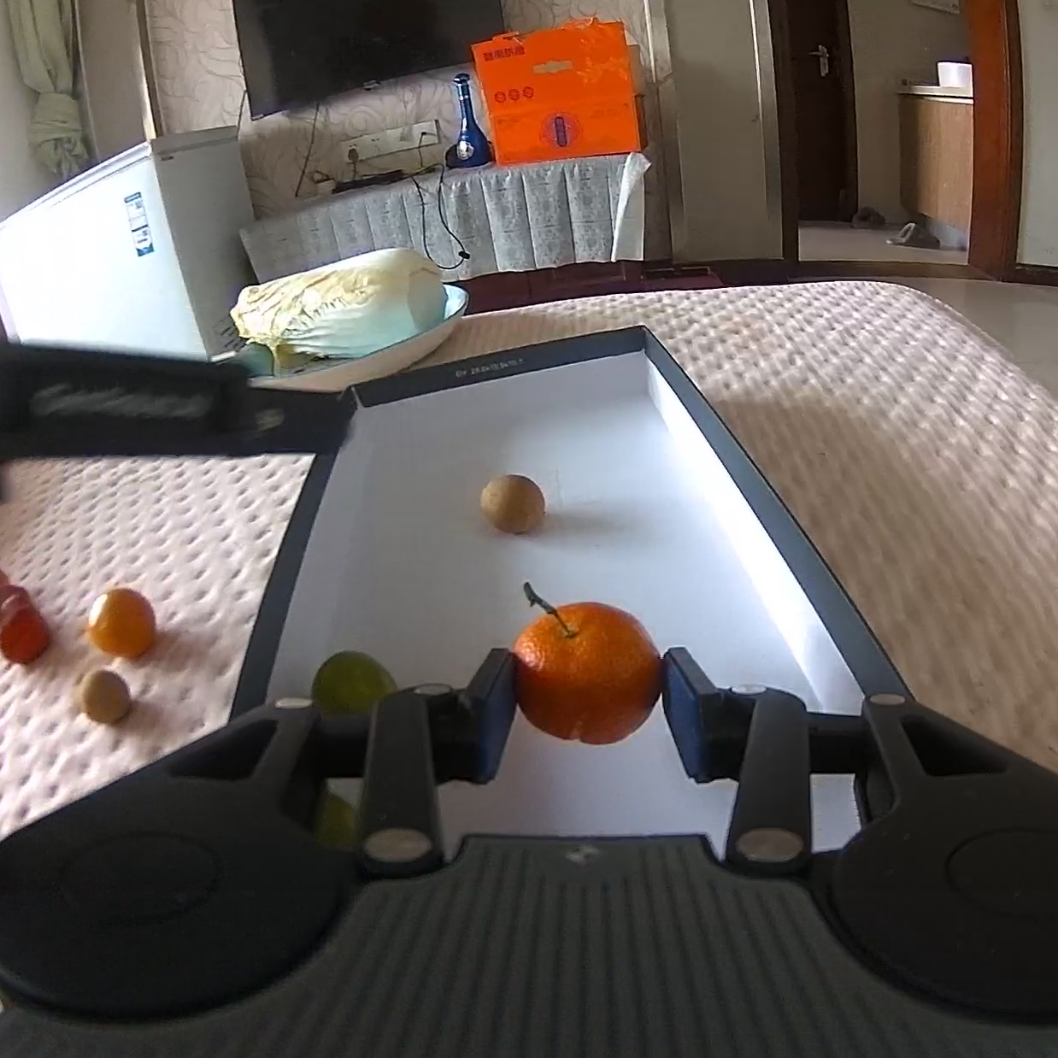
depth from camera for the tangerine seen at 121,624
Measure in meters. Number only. 0.22
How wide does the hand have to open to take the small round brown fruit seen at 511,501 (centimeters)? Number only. 3
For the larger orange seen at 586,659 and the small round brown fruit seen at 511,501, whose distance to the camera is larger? small round brown fruit
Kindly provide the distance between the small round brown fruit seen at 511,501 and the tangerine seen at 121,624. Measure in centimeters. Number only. 18
